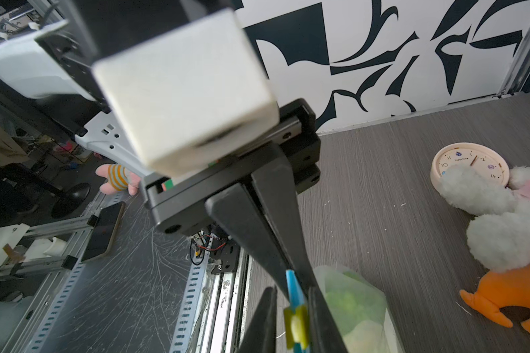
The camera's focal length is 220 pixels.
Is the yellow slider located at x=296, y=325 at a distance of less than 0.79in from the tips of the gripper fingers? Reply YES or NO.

YES

